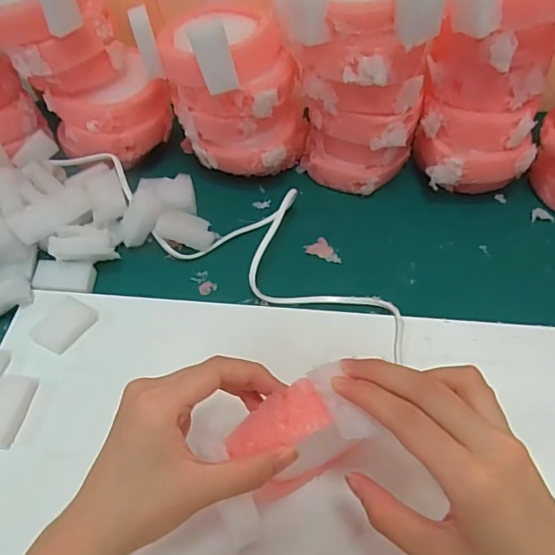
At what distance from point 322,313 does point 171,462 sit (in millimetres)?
202

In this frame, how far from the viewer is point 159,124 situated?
19.26 inches

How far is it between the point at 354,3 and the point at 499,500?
0.324m

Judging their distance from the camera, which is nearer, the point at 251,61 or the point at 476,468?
the point at 476,468

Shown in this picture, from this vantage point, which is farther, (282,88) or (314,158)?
(314,158)

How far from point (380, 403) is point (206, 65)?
0.286 meters

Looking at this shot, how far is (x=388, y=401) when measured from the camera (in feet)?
0.737

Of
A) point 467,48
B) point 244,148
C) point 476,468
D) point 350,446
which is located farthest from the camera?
point 244,148

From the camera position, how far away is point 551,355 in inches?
14.85

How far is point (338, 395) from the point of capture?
243mm

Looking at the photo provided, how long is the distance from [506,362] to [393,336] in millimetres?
86

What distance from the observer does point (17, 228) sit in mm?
402

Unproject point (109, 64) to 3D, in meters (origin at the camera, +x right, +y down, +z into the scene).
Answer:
(-0.153, -0.194, 0.459)

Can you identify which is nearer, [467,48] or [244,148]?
[467,48]

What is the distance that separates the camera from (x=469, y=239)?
45.5cm

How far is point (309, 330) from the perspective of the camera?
40.0 centimetres

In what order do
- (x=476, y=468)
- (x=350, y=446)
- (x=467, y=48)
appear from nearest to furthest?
(x=476, y=468), (x=350, y=446), (x=467, y=48)

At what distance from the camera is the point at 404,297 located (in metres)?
0.421

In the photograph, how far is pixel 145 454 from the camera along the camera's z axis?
9.02 inches

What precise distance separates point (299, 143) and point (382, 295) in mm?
181

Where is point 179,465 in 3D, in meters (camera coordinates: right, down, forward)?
(-0.045, 0.087, 0.234)

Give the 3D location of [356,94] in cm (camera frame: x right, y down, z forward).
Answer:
(6.5, -15.1, 41.3)

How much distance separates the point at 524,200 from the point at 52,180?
0.441 m
